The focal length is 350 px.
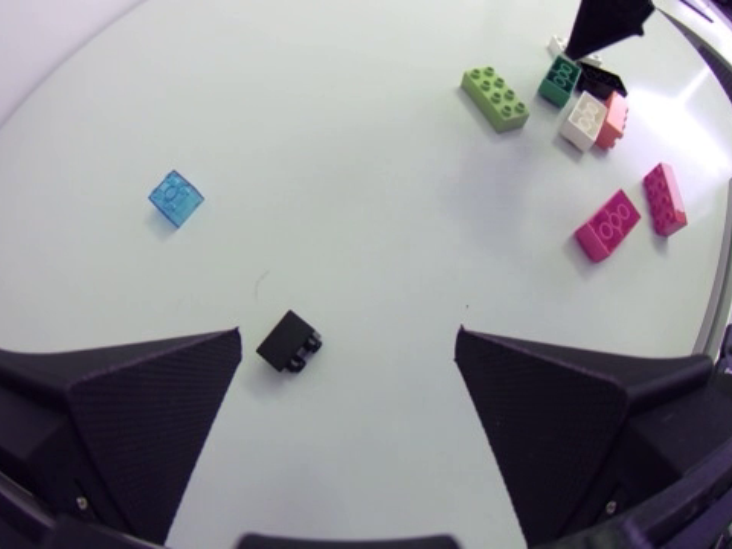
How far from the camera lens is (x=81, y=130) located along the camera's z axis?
27.2cm

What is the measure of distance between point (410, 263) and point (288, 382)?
11.1 centimetres

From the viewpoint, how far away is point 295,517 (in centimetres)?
18.3

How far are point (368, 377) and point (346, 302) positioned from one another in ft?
0.16

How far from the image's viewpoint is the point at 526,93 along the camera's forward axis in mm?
278

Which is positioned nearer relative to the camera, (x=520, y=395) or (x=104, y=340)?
(x=520, y=395)

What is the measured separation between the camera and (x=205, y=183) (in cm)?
24.8

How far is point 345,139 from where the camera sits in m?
0.26

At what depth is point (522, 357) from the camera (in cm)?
7.7

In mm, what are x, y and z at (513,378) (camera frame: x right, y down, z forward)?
(38, 27, 80)

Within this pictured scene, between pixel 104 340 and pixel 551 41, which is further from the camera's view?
pixel 551 41

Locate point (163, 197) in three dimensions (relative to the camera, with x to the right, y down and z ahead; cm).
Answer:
(-15.1, -5.6, 22.4)

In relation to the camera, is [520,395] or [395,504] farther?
[395,504]

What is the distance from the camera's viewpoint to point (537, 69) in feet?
0.95

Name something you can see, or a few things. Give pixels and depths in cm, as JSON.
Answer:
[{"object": "small black square plastic brick", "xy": [288, 342], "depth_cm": 18.5}]

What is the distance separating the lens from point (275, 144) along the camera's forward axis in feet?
0.85

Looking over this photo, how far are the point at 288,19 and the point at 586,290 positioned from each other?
1.332 ft

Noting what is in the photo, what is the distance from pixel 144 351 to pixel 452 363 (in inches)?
7.28
